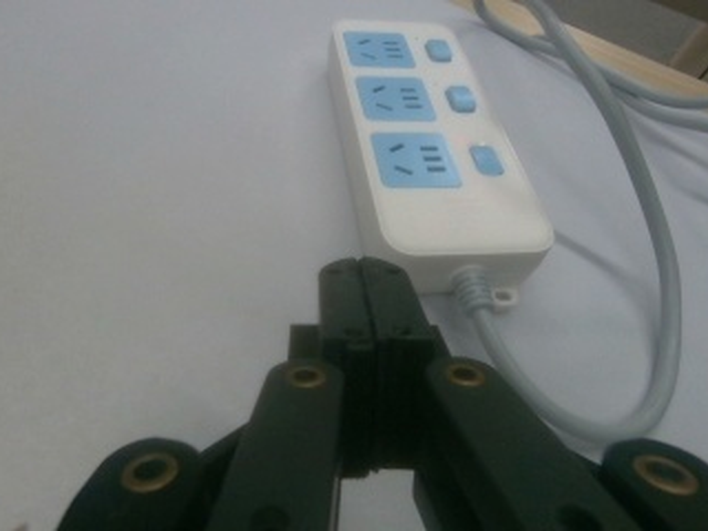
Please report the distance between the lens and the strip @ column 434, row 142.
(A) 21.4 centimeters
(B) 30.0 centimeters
A
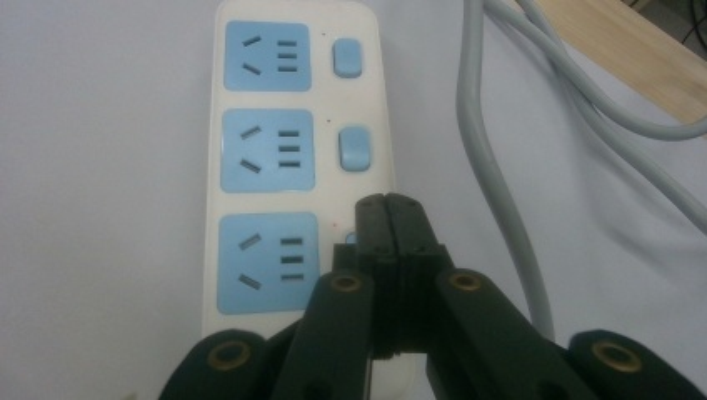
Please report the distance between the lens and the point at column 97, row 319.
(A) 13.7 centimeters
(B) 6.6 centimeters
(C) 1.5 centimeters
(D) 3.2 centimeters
A
